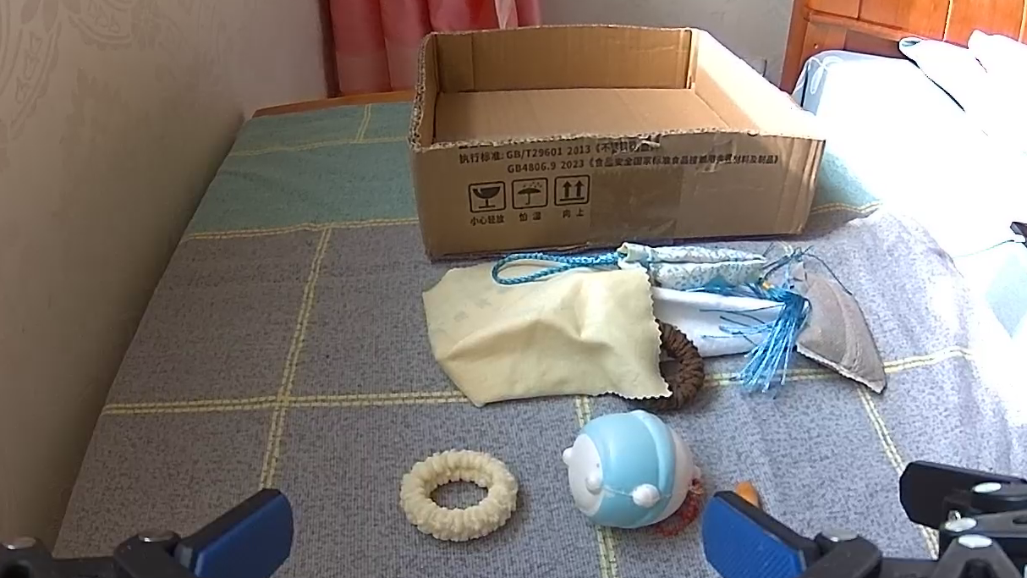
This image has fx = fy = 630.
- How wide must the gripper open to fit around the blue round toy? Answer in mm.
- 47 millimetres
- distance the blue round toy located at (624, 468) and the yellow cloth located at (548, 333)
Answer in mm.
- 88 millimetres
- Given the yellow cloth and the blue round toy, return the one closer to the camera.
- the blue round toy
